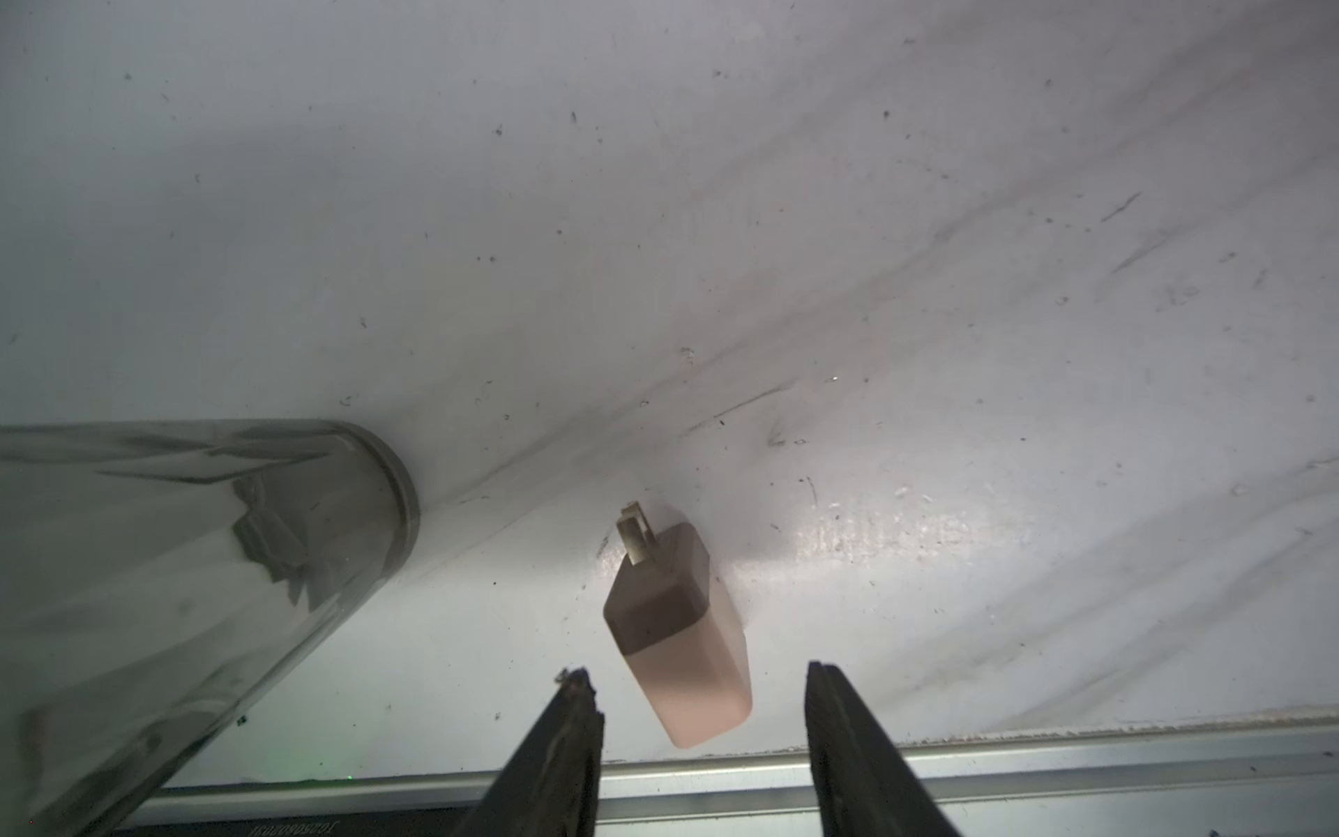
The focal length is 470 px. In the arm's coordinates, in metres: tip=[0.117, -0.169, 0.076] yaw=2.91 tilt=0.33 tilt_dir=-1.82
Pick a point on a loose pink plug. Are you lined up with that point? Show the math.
Loose pink plug: pixel (681, 639)
Where the gripper would land: (688, 606)
Error right in the image ≈ -0.002 m
Error up in the image ≈ -0.009 m
Image right, in the arm's axes = (cos(yaw), sin(yaw)) = (cos(2.91), sin(2.91)) = (-0.973, 0.230)
Image up, in the arm's axes = (-sin(yaw), cos(yaw)) = (-0.230, -0.973)
Move = error right × image right + error up × image up = -0.002 × (-0.973, 0.230) + (-0.009) × (-0.230, -0.973) = (0.004, 0.008) m
Goal = tip + move = (0.117, -0.169) + (0.004, 0.008) = (0.121, -0.161) m
Distance to move = √(0.004² + 0.008²) = 0.009 m
Lined up (within 0.02 m)? 0.009 < 0.02, so yes
